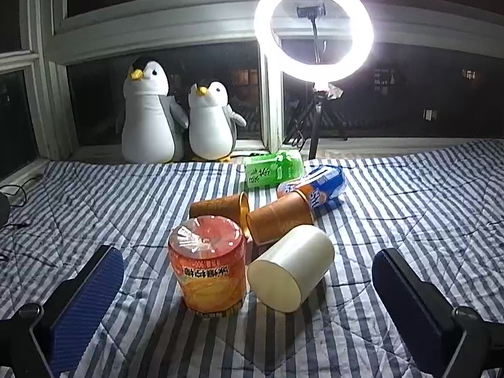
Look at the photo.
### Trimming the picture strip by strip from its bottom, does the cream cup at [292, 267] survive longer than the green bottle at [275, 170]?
No.

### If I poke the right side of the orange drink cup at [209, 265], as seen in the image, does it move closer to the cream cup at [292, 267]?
No.

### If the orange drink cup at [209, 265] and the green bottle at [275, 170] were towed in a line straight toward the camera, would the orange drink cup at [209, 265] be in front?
Yes.

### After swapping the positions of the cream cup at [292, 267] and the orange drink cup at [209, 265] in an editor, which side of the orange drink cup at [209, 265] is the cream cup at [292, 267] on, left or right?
Left.

